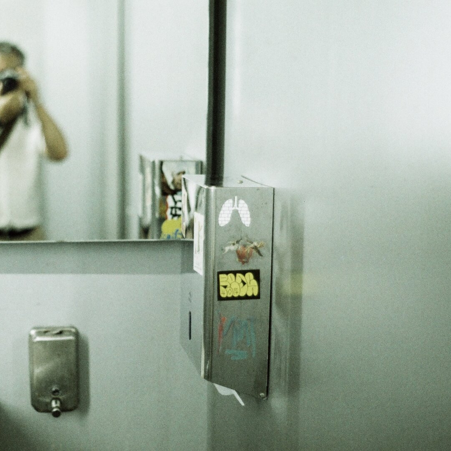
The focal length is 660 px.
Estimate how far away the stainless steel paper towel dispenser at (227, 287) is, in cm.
98.3
